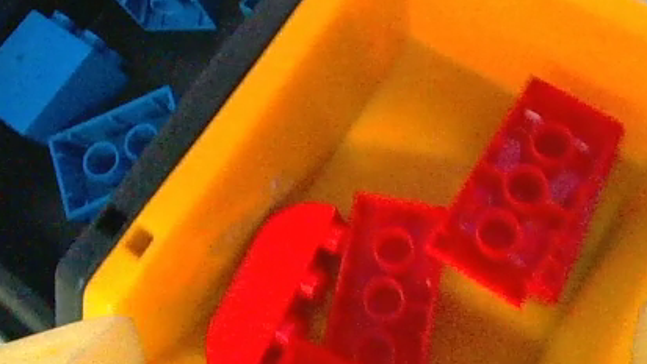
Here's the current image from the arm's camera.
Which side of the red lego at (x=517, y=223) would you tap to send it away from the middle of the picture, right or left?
left
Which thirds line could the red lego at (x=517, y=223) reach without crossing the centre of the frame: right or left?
right
